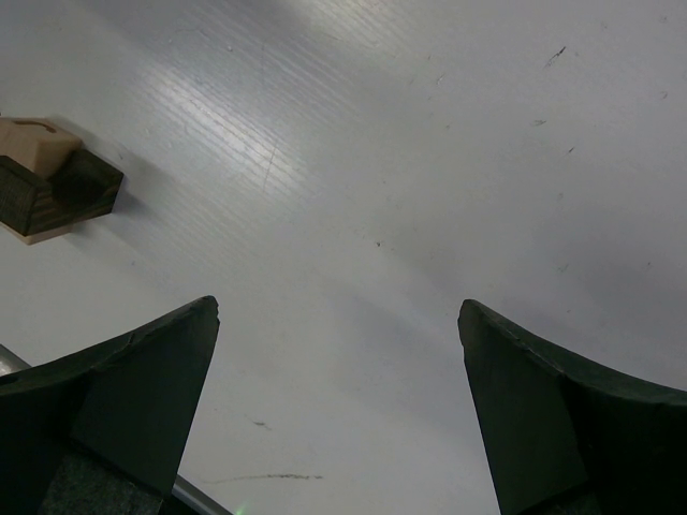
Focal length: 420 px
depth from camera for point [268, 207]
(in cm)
The distance from the camera to point [268, 207] is 24.0 centimetres.

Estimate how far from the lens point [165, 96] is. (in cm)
Point [165, 96] lies at roughly 23.3 centimetres from the camera.

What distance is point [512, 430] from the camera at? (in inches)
The camera is separated from point [512, 430] by 3.9 inches.

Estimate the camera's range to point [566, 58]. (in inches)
Along the camera's viewing axis, point [566, 58] is 7.4 inches out.

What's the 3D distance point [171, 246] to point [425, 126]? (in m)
Measured point to point, point [171, 246] and point [425, 126] are 0.169 metres apart.

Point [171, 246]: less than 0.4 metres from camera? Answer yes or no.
yes

